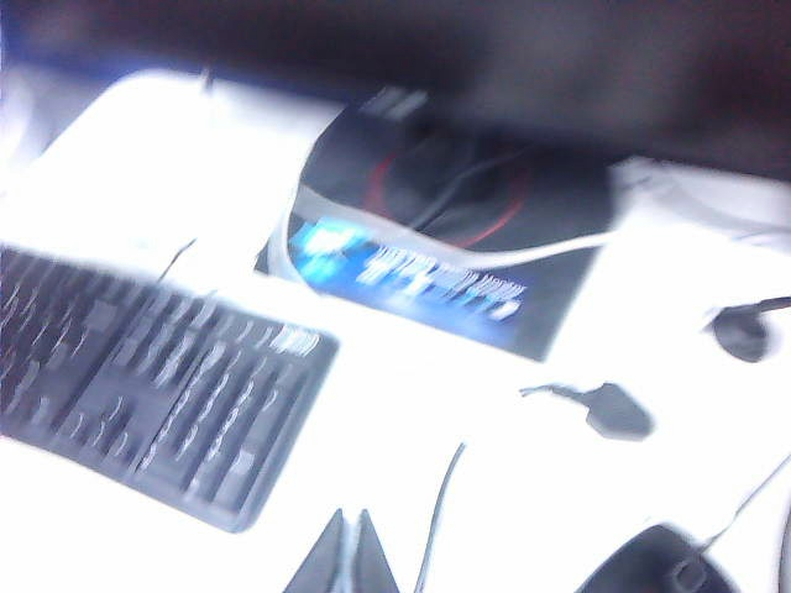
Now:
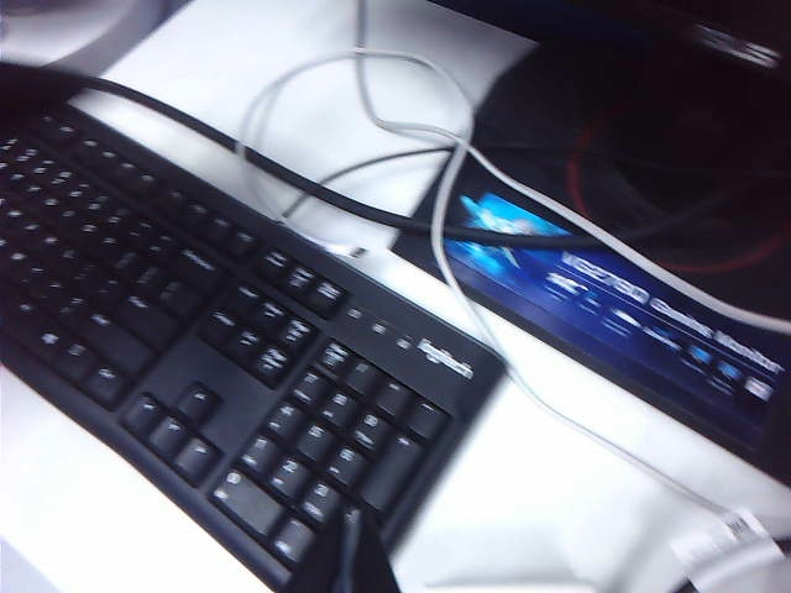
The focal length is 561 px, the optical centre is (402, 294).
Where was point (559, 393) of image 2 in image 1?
[386, 340]
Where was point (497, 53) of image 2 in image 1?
[319, 117]
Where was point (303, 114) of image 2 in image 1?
[177, 186]
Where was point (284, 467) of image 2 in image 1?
[191, 430]
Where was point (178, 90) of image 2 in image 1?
[74, 188]
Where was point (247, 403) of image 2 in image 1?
[157, 396]
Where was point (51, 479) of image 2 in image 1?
[14, 492]
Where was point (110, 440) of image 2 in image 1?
[55, 447]
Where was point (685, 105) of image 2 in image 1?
[423, 129]
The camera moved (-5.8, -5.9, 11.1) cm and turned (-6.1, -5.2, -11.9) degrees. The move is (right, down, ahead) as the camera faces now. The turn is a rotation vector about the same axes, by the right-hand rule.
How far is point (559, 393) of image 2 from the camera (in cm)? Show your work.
In image 1: (386, 340)
Lens distortion: small
Corrected for the turn = (386, 340) rotated by (6.1, 5.2, 11.9) degrees = (434, 282)
Disparity in x = 434 - 559 = -125 px
Pixels from centre = 434 - 402 = 32 px
Depth = (focal length × move right - pixels from centre × move ahead) / disparity = (561 × (-5.8) - 32 × 11.1) / (-125) = (-3253.8 - 355.2) / (-125) = -3609 / (-125) = 28.9 cm
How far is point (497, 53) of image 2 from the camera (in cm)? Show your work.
In image 1: (319, 117)
Lens distortion: small
Corrected for the turn = (319, 117) rotated by (6.1, 5.2, 11.9) degrees = (414, 42)
Disparity in x = 414 - 497 = -83 px
Pixels from centre = 414 - 402 = 12 px
Depth = (focal length × move right - pixels from centre × move ahead) / disparity = (561 × (-5.8) - 12 × 11.1) / (-83) = (-3253.8 - 133.2) / (-83) = -3387 / (-83) = 40.8 cm
